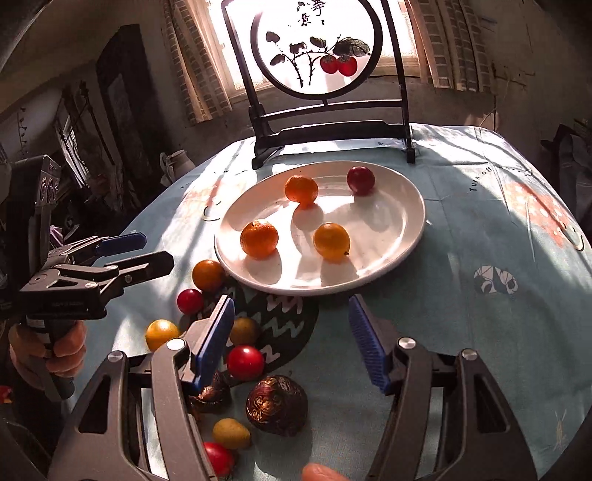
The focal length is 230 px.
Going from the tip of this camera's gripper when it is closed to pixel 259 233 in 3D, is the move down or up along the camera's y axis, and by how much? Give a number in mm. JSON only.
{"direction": "up", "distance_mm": 45}

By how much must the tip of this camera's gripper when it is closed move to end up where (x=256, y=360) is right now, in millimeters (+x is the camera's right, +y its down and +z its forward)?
(-29, 55, 27)

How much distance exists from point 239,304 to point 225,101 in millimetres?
1199

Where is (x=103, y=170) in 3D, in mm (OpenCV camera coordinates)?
(-1991, -750, 1689)

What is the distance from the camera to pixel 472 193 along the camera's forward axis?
24.5cm

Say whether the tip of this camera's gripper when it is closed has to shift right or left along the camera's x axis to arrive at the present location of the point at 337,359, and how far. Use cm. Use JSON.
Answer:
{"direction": "right", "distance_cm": 3.4}

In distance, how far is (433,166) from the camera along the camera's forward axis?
331 mm

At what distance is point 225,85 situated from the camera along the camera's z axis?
1013 millimetres

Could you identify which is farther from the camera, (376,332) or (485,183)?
(485,183)

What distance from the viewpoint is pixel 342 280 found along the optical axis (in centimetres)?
20.7

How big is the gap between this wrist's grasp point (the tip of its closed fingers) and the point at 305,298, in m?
0.08

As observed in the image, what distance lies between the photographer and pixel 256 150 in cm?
51.1

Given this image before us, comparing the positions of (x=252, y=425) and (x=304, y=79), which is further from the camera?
(x=304, y=79)

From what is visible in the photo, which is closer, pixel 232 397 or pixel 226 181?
pixel 232 397

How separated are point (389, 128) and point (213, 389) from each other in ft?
1.68

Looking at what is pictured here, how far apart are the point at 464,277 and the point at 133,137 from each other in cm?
195.0

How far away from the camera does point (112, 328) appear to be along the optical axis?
0.23 metres

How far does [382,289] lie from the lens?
0.643 feet

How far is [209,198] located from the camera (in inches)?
17.19

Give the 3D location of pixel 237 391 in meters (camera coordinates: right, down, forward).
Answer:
(-0.046, 0.125, 0.157)

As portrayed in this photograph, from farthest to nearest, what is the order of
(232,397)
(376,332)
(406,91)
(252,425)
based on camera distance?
(406,91), (232,397), (252,425), (376,332)

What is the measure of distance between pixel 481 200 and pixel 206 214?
447 mm

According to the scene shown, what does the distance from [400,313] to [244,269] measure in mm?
165

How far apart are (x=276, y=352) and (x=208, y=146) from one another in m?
1.49

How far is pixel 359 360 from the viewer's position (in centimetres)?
15.3

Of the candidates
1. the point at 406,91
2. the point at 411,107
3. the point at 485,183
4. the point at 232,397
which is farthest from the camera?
the point at 411,107

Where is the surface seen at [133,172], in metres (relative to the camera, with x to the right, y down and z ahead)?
(-1.359, -0.583, 1.534)
